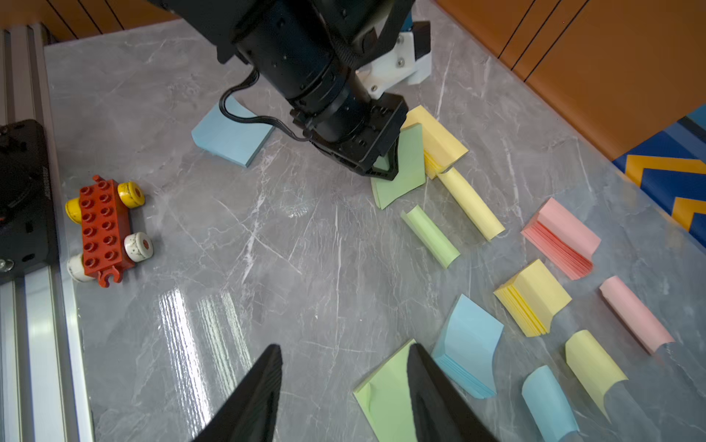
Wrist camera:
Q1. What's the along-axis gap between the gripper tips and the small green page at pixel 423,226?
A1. Approx. 200 millimetres.

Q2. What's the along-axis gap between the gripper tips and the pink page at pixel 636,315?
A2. Approx. 147 millimetres.

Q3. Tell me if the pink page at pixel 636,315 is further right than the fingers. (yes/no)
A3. Yes.

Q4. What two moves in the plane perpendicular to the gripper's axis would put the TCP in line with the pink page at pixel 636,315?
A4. Right: 334 millimetres, down: 135 millimetres.

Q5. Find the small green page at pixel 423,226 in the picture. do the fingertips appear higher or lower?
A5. Lower.

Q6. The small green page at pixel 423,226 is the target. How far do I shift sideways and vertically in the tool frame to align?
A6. Right: 91 millimetres, down: 56 millimetres.

